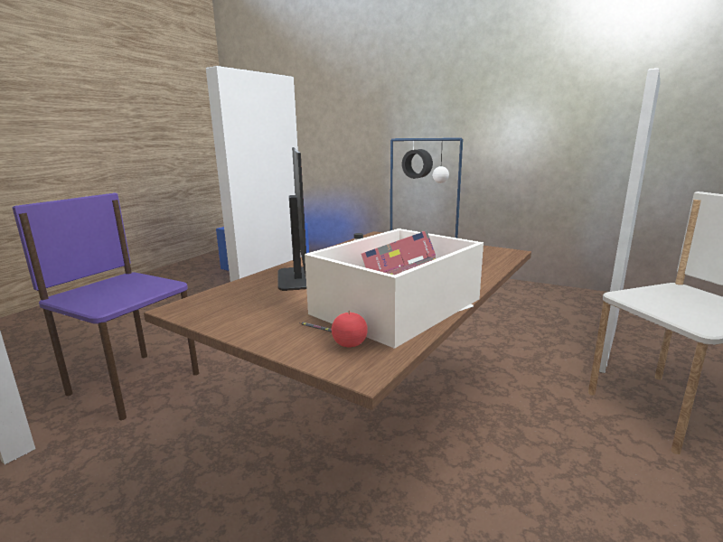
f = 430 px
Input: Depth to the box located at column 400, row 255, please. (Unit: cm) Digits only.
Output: 114
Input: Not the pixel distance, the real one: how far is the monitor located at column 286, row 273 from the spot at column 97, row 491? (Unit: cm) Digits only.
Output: 93
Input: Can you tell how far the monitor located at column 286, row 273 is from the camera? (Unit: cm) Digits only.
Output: 149
